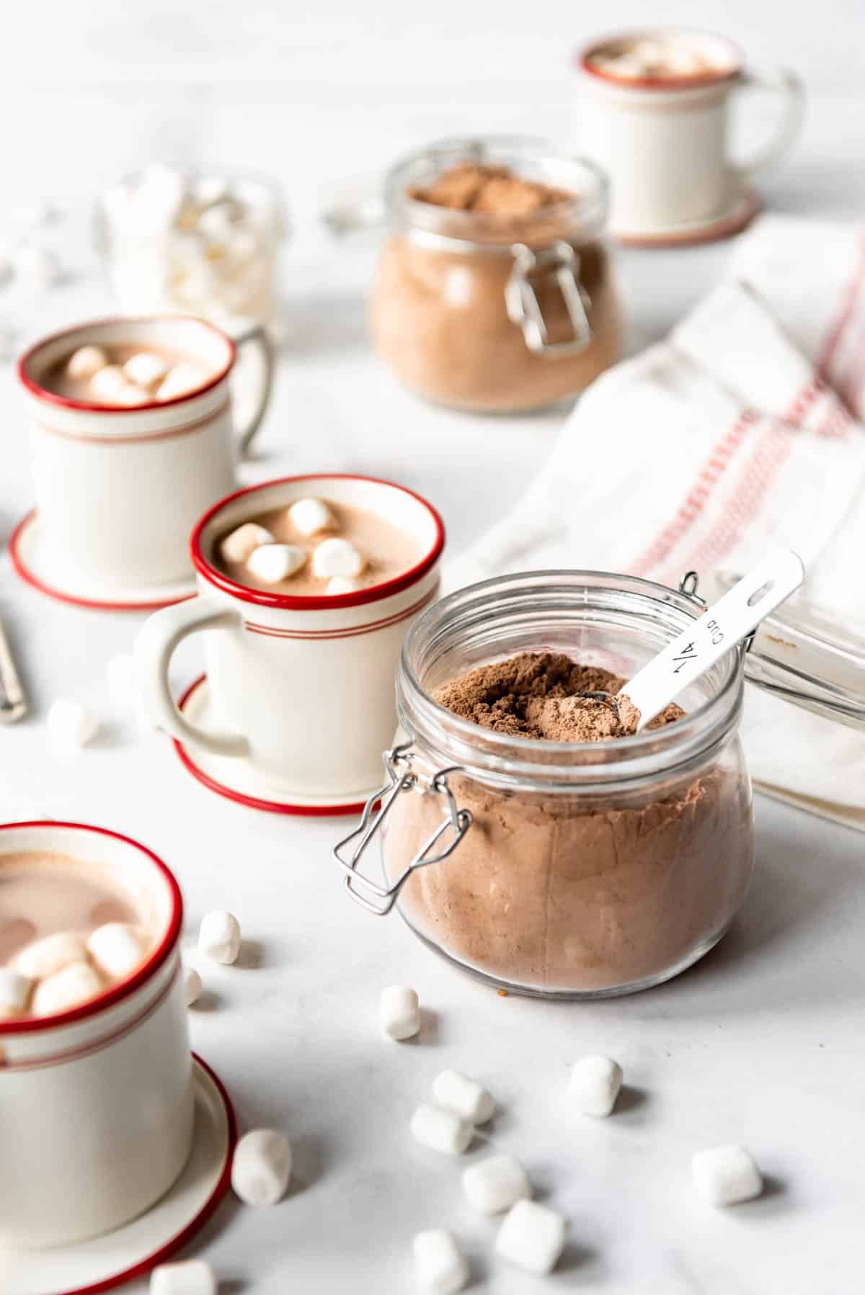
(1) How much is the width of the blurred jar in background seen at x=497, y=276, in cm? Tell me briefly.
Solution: The blurred jar in background seen at x=497, y=276: about 10.9 cm.
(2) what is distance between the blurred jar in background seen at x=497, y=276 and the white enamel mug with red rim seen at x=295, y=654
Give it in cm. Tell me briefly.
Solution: roughly 26.4 cm
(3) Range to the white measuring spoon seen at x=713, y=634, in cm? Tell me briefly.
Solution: Maybe 65.3 cm.
